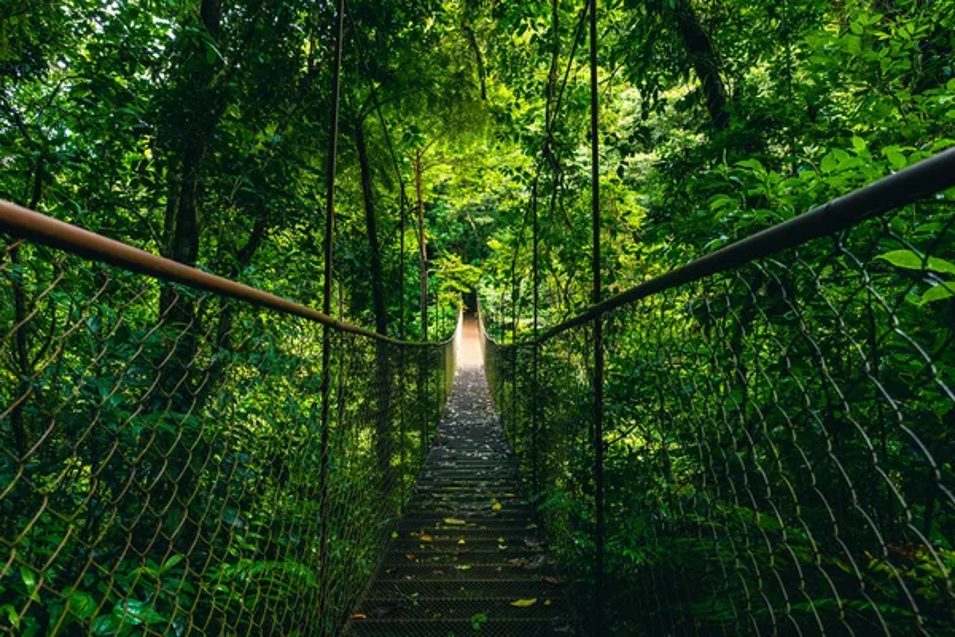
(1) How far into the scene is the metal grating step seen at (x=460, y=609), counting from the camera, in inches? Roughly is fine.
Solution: It's roughly 86 in from the lens.
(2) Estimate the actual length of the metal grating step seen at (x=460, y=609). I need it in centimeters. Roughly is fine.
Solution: Probably 80 cm.
